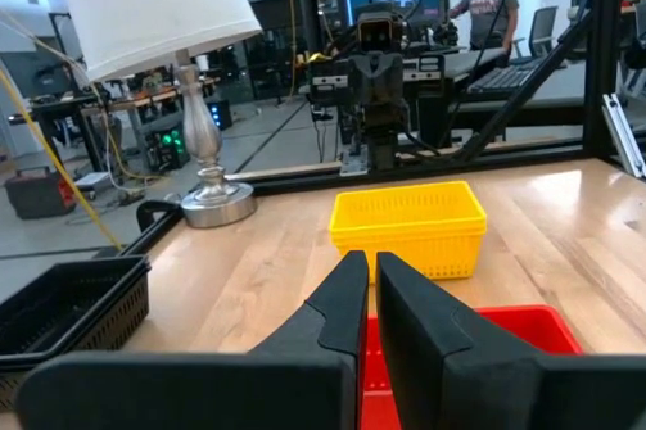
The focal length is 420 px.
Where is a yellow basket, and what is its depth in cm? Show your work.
Position in the image: (430, 222)
Endpoints: (332, 240), (486, 226)
Apparent span = sqrt((486 - 332)^2 + (240 - 226)^2) = 155 px
Physical span: about 15.1 cm
Depth = focal length * physical span / apparent span = 420 * 15.1 / 155 = 40.9 cm
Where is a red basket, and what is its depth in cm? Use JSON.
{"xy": [533, 321], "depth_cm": 25.5}
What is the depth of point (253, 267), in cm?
51.8
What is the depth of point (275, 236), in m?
0.599
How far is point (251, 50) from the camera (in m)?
4.773
